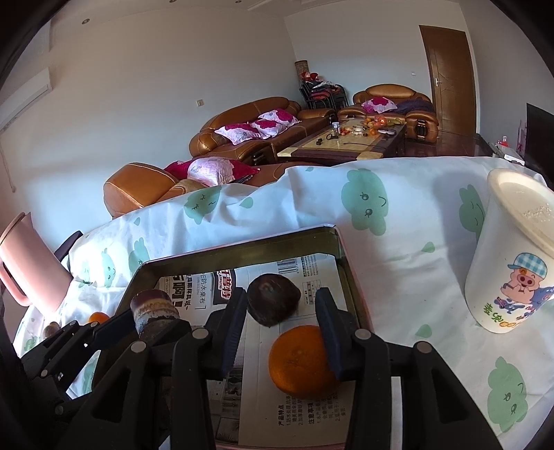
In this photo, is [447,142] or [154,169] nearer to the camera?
[154,169]

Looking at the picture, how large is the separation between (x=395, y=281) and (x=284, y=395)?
123mm

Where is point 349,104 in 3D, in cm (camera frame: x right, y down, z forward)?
(133.6, -256.5, 333.9)

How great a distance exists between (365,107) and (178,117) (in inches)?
104.58

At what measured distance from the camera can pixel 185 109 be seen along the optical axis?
2.098 metres

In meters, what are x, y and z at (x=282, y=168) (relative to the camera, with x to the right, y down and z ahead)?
(0.020, -0.475, 1.398)

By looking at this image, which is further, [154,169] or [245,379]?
[154,169]

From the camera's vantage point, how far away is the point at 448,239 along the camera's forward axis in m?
0.151

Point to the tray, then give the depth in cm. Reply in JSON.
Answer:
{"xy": [241, 246], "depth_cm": 17.8}

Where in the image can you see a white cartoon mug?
(512,263)

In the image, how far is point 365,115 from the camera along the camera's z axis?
8.426ft

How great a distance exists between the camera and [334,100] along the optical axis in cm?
309.1

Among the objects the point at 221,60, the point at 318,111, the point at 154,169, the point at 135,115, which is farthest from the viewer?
the point at 318,111

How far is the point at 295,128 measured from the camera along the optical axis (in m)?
2.466

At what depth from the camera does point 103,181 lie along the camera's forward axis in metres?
1.603

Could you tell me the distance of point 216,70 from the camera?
7.196ft

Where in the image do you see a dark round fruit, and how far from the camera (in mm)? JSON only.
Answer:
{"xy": [273, 298], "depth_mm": 147}

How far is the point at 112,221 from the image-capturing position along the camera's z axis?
0.280 m

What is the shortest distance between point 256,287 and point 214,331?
77 mm

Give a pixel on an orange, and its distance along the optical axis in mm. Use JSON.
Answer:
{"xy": [301, 361], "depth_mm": 97}

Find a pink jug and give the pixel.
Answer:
(28,263)

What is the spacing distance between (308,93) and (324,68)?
74.0 centimetres
